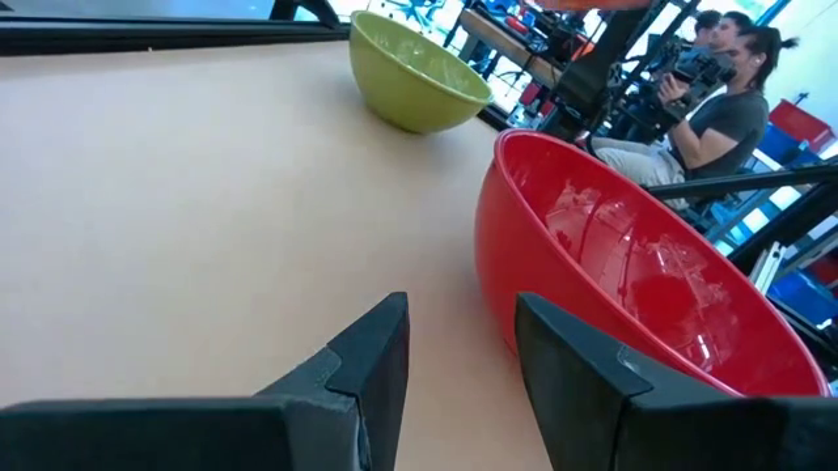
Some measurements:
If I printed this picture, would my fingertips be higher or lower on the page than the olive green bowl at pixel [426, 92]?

lower

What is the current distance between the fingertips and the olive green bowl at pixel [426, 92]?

38.1 cm

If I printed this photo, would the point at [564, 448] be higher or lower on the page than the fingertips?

lower

